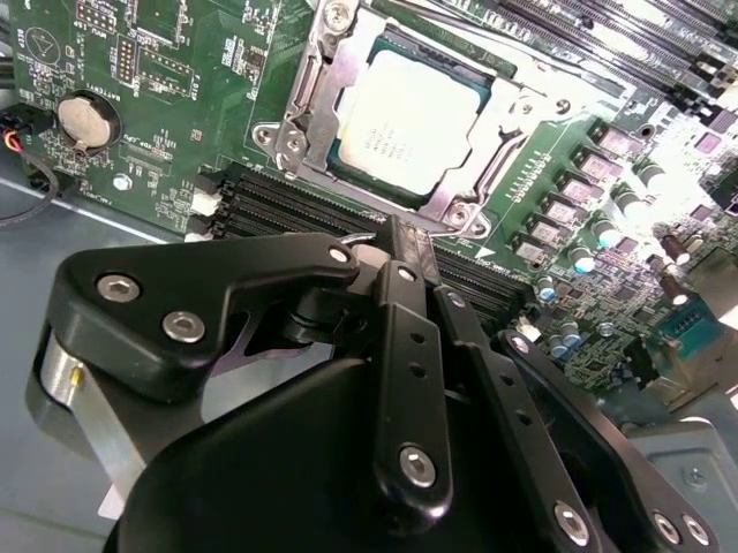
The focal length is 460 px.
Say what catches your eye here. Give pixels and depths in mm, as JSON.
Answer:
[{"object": "cpu", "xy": [404, 120], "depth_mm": 161}]

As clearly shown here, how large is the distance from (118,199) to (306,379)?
0.166 m

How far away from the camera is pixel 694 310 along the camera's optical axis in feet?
0.663

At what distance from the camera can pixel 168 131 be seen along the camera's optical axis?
0.181 m

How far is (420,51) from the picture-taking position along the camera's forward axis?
147mm

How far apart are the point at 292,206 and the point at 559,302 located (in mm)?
130

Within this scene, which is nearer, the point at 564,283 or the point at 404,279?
the point at 404,279

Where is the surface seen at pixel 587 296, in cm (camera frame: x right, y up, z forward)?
(10.1, -1.1, 20.9)

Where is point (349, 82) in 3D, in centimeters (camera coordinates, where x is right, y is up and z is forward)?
(-0.6, 6.5, 15.6)

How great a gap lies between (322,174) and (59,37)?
0.348ft

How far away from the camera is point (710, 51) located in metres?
0.141

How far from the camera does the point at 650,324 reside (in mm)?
214

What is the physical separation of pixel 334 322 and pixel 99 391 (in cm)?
5.6

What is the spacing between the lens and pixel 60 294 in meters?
0.071

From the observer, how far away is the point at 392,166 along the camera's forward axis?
0.172 metres

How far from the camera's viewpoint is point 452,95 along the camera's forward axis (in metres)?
0.154

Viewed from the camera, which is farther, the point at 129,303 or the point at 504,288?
the point at 504,288

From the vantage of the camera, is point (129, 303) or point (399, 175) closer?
point (129, 303)
